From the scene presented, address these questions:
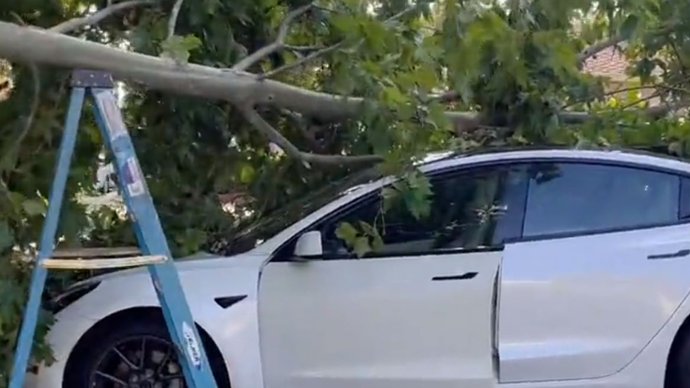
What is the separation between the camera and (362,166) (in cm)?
686

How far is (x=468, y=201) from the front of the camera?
6225mm

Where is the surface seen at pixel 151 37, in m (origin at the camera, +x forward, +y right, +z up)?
(5.99, -1.01, 0.81)

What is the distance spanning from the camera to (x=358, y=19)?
20.3 feet

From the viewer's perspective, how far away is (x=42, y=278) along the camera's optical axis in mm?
4905

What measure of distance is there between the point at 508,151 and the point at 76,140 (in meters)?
2.31

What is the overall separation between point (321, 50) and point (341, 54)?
4.7 inches

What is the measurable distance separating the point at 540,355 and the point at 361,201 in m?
1.23

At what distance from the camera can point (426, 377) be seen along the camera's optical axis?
5.99 m

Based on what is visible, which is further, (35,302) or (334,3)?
(334,3)

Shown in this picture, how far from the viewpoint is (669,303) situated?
20.0ft

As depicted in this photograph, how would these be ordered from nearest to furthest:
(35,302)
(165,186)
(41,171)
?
(35,302)
(41,171)
(165,186)

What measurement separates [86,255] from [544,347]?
238 centimetres

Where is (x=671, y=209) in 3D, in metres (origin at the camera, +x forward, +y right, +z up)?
(6.28, 1.76, -0.08)

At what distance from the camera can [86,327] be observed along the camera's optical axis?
594cm

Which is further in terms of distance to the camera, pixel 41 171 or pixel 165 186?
pixel 165 186

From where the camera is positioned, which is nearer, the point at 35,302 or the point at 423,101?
the point at 35,302

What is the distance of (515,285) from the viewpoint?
19.7 ft

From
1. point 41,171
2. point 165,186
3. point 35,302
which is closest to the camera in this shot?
point 35,302

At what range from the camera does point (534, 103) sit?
686cm

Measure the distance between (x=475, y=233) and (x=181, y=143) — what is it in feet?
6.23

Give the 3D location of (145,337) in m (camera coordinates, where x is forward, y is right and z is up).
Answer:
(5.97, -1.03, -0.74)

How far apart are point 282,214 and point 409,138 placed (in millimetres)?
916
